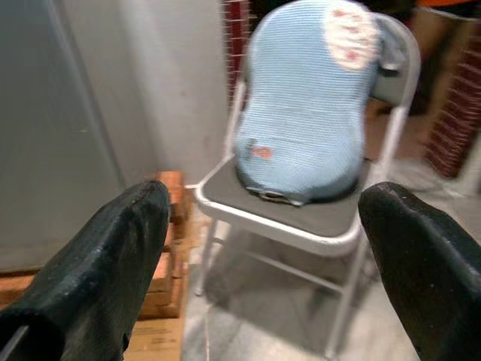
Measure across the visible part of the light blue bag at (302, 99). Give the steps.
True span ≈ 26.3 cm
Edge pixels: (250, 92), (363, 108)
Span in the image = √((363 - 250)² + (108 - 92)²) = 114 px
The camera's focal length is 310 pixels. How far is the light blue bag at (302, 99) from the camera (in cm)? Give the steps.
Distance from the camera = focal length × true span / span in the image = 310 × 26.3 / 114 = 71.5 cm
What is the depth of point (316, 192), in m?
0.654
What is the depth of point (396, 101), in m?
0.687
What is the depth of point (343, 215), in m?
0.633
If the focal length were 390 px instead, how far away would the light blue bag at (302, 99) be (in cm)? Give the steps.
Distance from the camera = focal length × true span / span in the image = 390 × 26.3 / 114 = 90.0 cm
